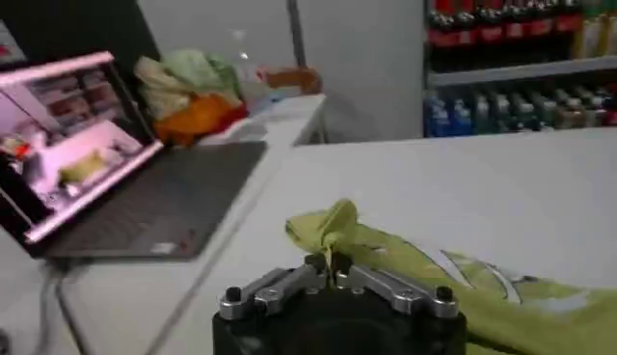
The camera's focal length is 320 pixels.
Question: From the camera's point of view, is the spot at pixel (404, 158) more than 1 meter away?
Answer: no

